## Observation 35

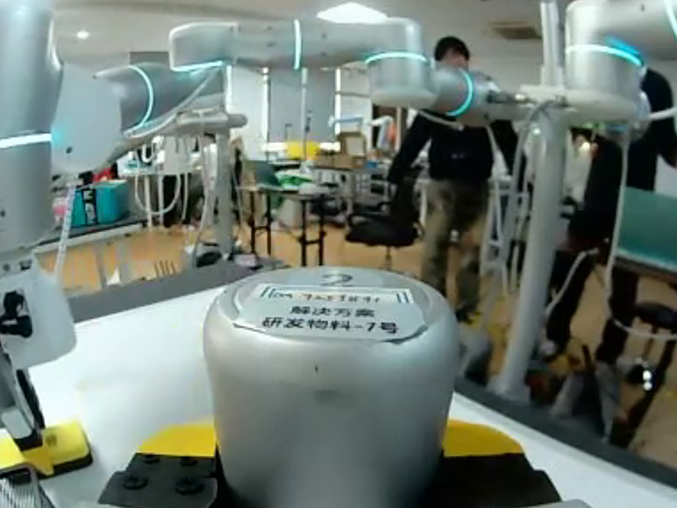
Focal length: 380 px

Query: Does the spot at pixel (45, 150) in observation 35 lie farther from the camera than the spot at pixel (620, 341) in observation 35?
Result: No.
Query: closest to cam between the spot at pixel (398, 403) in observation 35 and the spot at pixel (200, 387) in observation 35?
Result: The spot at pixel (398, 403) in observation 35.
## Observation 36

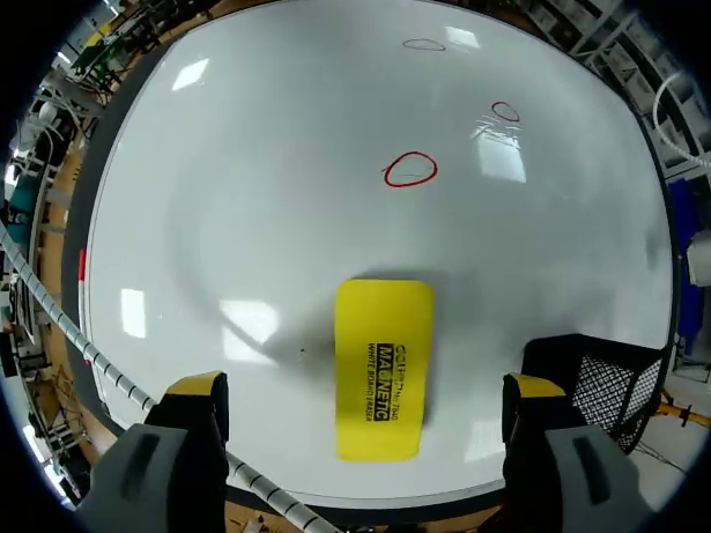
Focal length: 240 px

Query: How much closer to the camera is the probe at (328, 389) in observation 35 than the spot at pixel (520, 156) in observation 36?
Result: 9.0 centimetres.
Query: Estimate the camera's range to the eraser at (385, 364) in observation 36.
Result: Around 11.5 centimetres.
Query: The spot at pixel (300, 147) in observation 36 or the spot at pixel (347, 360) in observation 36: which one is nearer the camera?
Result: The spot at pixel (347, 360) in observation 36.
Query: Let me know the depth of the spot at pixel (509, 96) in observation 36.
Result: Around 15.4 centimetres.
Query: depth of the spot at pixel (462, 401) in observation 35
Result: Around 41.2 centimetres.
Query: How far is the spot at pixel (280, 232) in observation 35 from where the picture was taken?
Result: Around 417.3 centimetres.
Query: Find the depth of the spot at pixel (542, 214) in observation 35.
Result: Around 93.0 centimetres.
